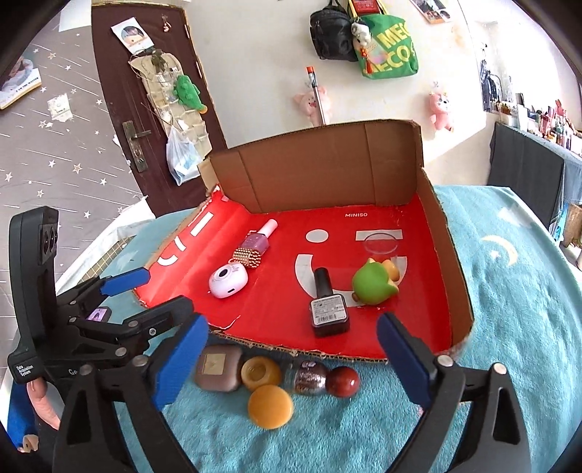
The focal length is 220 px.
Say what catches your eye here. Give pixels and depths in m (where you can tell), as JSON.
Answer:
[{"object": "red ball", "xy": [343, 381], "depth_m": 0.143}, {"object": "dark nail polish bottle", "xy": [327, 304], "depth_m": 0.201}, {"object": "grey square case", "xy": [218, 368], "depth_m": 0.177}, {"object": "gold studded block", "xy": [247, 257], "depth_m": 0.287}, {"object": "teal cloth", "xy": [509, 328]}, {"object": "pink nail polish bottle", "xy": [259, 240], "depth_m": 0.315}]

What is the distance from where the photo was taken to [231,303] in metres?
0.26

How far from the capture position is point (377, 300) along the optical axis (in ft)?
0.65

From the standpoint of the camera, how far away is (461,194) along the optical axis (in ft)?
1.04

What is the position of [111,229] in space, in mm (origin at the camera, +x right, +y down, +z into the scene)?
(-672, -85, 626)

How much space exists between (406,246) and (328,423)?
221 millimetres

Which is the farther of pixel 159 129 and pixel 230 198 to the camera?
pixel 159 129

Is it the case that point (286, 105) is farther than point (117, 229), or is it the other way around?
point (286, 105)

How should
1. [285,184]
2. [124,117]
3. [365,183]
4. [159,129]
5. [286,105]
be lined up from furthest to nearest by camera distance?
[286,105]
[159,129]
[124,117]
[285,184]
[365,183]

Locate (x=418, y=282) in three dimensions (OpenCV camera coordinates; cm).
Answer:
(13.4, 3.1, 20.7)

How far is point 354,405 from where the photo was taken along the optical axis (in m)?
0.14

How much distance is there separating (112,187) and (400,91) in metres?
1.49

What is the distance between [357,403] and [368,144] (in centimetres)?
31.0

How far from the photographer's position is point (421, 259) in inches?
8.84

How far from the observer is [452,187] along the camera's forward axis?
345 mm

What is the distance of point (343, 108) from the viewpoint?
3.564 ft

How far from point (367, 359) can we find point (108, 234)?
885 mm

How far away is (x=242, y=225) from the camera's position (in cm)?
40.1
